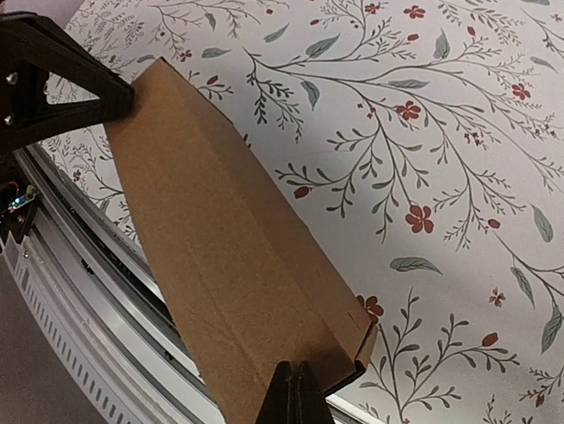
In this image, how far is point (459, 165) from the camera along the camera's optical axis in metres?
0.18

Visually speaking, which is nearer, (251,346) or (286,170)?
(251,346)

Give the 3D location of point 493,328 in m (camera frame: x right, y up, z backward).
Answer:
(0.126, -0.070, -0.153)

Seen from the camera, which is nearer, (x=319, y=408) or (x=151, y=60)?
(x=319, y=408)

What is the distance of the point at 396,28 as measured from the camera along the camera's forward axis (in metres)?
0.21

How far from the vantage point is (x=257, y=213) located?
0.12 meters

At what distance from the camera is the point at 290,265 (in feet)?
0.36

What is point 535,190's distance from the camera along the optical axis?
0.16m

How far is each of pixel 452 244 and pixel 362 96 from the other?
0.382 ft

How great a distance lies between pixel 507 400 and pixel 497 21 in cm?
27.5

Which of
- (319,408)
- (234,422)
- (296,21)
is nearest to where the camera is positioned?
(319,408)

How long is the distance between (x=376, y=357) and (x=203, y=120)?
16.4 centimetres

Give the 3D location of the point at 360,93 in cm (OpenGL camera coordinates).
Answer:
(5.5, 8.3, -21.0)

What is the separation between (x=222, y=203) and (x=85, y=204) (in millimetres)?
243

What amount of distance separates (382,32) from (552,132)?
0.483 ft

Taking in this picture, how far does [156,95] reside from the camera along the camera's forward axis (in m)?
0.15

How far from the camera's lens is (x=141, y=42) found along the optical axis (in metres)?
0.31

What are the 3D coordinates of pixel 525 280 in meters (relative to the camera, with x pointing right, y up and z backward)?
(0.147, -0.042, -0.152)

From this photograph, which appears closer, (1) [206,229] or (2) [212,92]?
(1) [206,229]

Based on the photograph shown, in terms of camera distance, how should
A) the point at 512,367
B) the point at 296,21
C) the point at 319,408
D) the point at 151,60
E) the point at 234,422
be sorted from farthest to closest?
the point at 151,60 → the point at 296,21 → the point at 512,367 → the point at 234,422 → the point at 319,408

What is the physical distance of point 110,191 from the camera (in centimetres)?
27.3

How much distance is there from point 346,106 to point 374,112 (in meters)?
0.02

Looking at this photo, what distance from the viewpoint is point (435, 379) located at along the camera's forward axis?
159 mm
